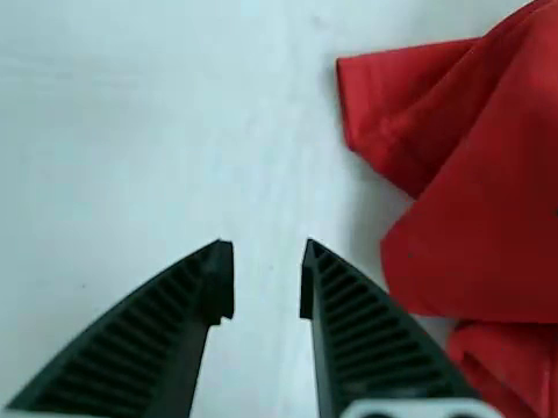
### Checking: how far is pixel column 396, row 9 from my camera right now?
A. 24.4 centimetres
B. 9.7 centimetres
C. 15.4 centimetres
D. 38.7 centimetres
A

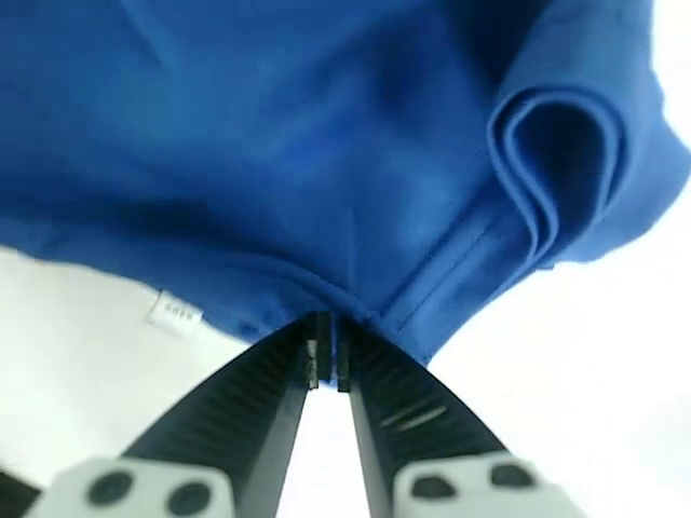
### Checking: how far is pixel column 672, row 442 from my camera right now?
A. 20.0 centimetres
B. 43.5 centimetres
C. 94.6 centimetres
A

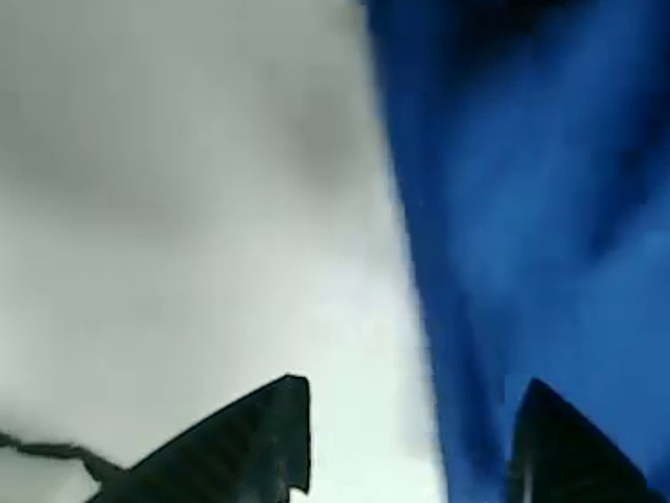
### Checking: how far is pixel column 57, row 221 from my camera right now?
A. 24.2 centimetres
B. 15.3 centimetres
B

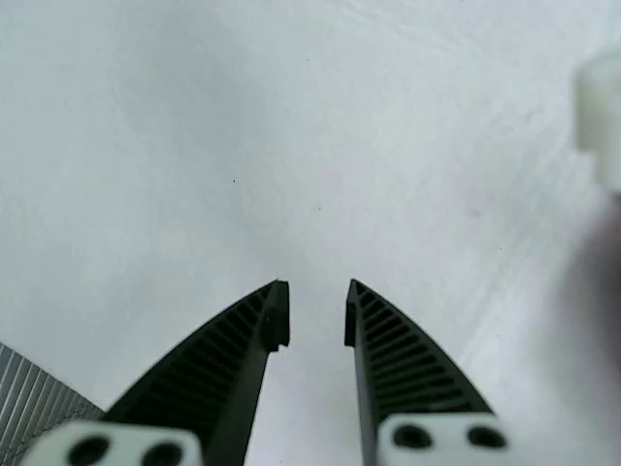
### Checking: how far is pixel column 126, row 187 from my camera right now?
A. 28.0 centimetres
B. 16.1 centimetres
A

